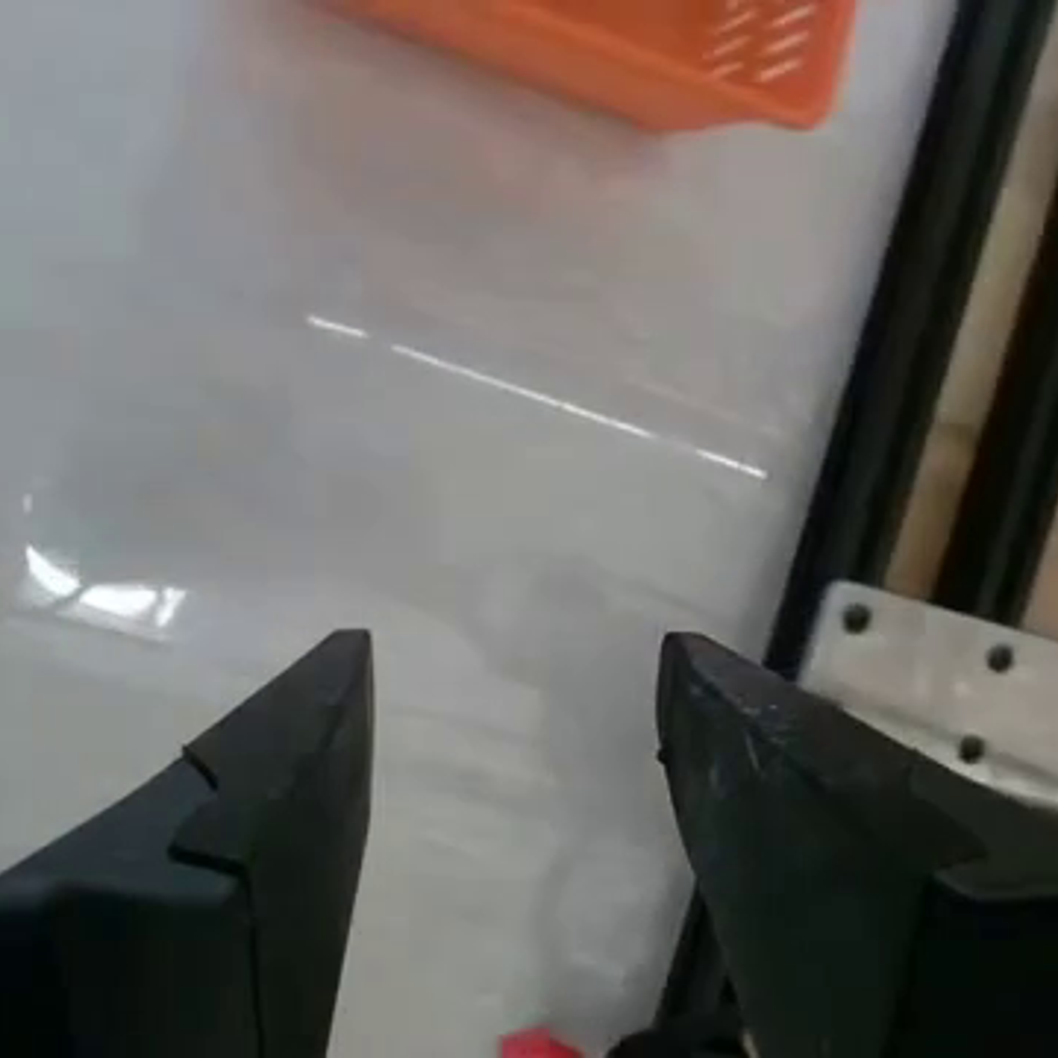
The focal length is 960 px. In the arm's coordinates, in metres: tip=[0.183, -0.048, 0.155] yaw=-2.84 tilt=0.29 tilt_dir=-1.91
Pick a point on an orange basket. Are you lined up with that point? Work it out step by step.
Orange basket: at (603, 45)
Going straight down, the gripper lands at: (384, 517)
Error right in the picture ≈ 0.045 m
Error up in the picture ≈ 0.113 m
Picture right, in the arm's axes = (cos(yaw), sin(yaw)) = (cos(-2.84), sin(-2.84)) = (-0.955, -0.297)
Picture up, in the arm's axes = (-sin(yaw), cos(yaw)) = (0.297, -0.955)
Move = error right × picture right + error up × picture up = 0.045 × (-0.955, -0.297) + 0.113 × (0.297, -0.955) = (-0.009, -0.121) m
Target = tip + move = (0.183, -0.048) + (-0.009, -0.121) = (0.174, -0.169) m
Distance to move = √((-0.009)² + (-0.121)²) = 0.121 m
Lined up (within 0.02 m)? 0.121 ≥ 0.02, so no
